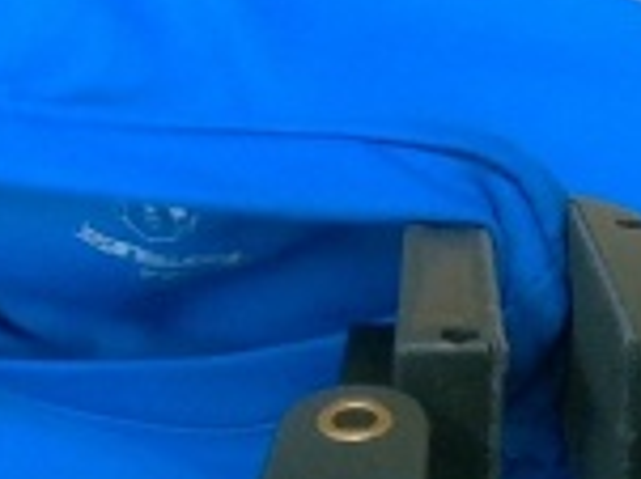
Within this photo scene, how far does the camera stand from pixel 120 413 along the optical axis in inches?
6.62

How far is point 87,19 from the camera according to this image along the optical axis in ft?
0.659

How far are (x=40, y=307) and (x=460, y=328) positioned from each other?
0.110 m

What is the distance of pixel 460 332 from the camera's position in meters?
0.082

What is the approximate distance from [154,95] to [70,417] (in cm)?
6.4

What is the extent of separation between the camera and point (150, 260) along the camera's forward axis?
16.1 centimetres

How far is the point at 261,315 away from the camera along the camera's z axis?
0.164 meters

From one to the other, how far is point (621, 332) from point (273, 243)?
0.083m

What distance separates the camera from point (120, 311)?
169mm

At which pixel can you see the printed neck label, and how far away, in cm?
(150,235), 15.7 cm

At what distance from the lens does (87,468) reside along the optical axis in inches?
6.49

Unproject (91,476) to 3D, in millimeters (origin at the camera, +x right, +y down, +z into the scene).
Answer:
(-39, 41, 164)

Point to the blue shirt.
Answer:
[171,27]

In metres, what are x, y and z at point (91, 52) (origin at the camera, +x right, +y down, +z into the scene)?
(-0.046, -0.039, 0.197)

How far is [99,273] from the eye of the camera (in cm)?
16.5

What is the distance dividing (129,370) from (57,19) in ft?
0.269
